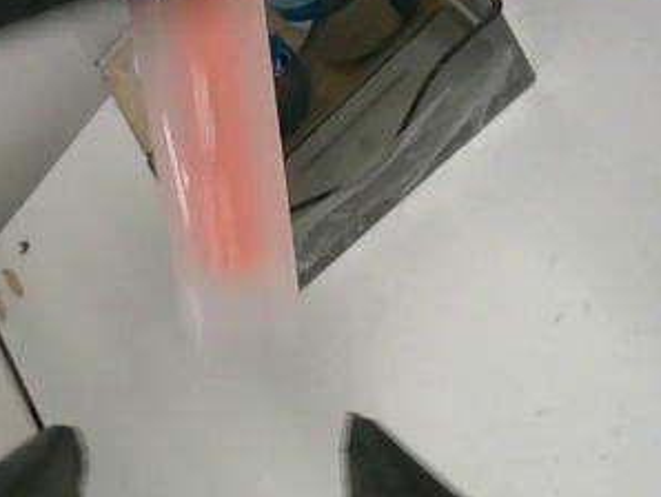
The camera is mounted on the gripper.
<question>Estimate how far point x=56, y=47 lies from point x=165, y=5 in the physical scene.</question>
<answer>Roughly 45 centimetres.</answer>
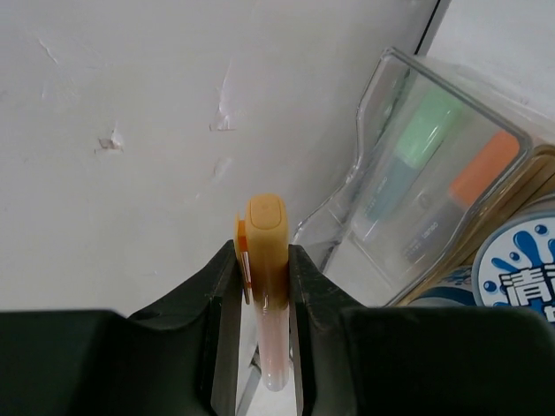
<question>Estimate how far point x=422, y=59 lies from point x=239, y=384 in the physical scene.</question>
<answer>Roughly 48 centimetres.</answer>
